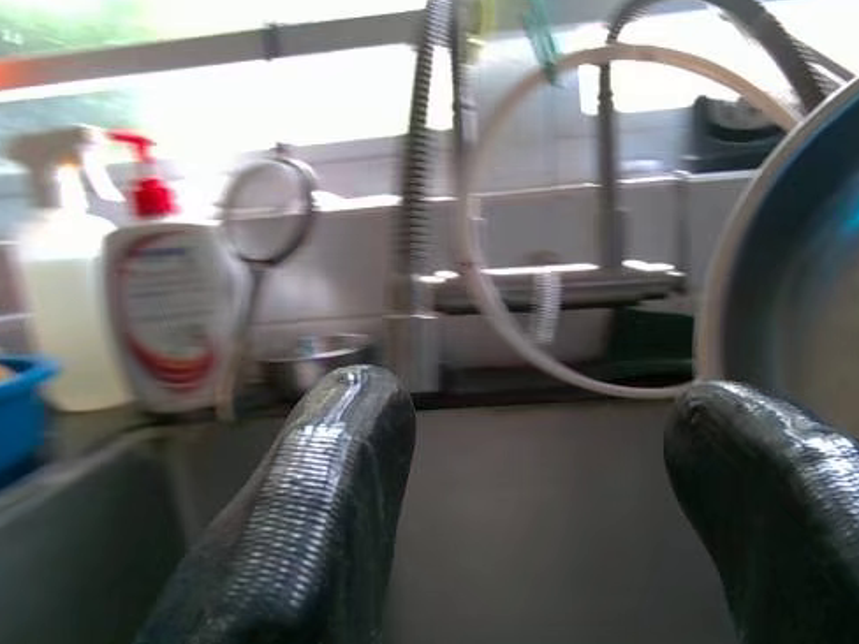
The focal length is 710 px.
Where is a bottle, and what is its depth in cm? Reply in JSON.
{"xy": [58, 247], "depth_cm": 50.5}
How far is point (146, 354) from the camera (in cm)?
48.8
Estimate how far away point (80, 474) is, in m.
0.416
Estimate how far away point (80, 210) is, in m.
0.509
